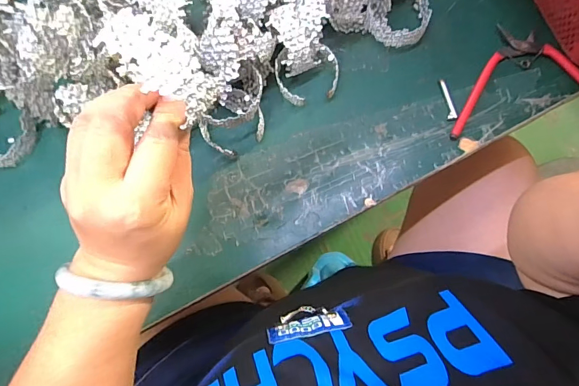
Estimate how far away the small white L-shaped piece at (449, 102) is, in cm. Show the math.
Edge pixels: (443, 79), (453, 120)
Real size ≈ 4.1 cm
Size in pixels = √((453 - 443)² + (120 - 79)²) = 42 px
Focal length ≈ 390 px
Depth = focal length × real size / size in pixels = 390 × 4.1 / 42 = 38.1 cm
